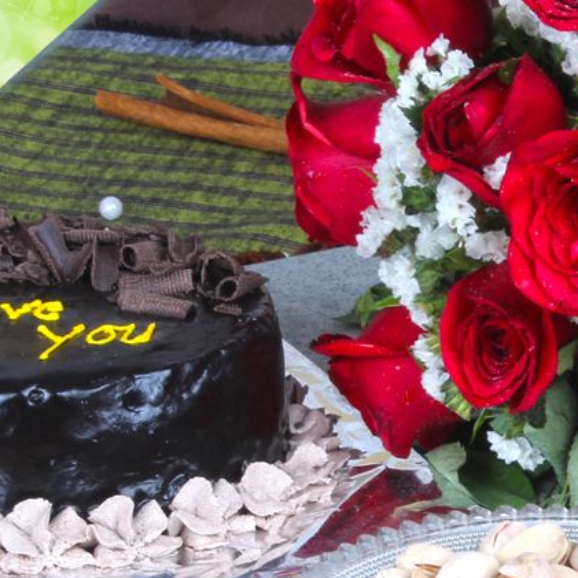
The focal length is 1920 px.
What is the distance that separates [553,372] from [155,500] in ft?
0.64

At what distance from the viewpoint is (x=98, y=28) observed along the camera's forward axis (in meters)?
1.71

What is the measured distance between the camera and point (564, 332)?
2.84 feet

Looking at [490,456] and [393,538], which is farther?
[490,456]

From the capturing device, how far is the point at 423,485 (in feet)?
3.09

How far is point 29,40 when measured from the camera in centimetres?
97

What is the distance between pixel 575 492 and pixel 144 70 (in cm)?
84

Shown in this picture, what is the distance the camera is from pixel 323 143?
966 millimetres

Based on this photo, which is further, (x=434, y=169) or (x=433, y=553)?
(x=434, y=169)

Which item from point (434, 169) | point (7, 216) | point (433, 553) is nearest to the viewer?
point (433, 553)

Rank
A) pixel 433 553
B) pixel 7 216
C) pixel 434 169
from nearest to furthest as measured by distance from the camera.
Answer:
pixel 433 553 → pixel 434 169 → pixel 7 216

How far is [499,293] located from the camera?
0.84m

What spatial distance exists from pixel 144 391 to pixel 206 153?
62 centimetres

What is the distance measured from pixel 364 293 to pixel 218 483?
0.67 feet

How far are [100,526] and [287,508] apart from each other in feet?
0.30

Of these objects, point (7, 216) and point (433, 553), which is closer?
point (433, 553)

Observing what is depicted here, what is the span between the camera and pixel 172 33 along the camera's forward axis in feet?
5.56

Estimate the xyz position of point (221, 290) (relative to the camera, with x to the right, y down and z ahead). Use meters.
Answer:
(-0.03, 0.00, 0.95)

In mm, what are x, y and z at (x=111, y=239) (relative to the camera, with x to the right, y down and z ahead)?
(-91, -25, 997)

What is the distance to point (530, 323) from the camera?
2.74 feet

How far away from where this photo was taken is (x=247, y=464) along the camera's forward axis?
0.93 metres

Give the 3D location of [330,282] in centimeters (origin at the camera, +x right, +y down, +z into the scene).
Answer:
(3, 0, 119)

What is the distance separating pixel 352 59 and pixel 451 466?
20 cm
